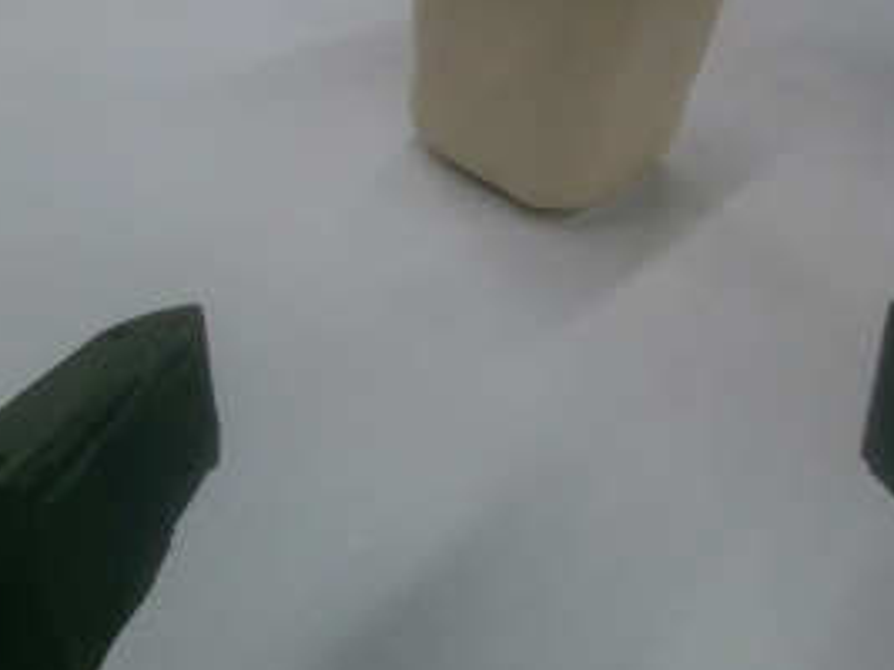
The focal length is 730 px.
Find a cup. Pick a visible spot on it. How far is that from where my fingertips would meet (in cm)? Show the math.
Where the fingertips would meet: at (531, 336), depth ≈ 11.4 cm
Cup: at (564, 28), depth ≈ 19.9 cm
Forward = object depth − fingertip depth = 19.9 − 11.4 = 8.5 cm
Right of the fingertips ≈ 1.6 cm
Down from the fingertips ≈ -7.9 cm
Straight-line distance = √(forward² + right² + down²) = √(8.5² + 1.6² + (-7.9)²) = 11.7 cm
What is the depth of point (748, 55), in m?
0.368
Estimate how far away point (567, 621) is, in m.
0.151
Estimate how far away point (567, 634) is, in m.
0.149
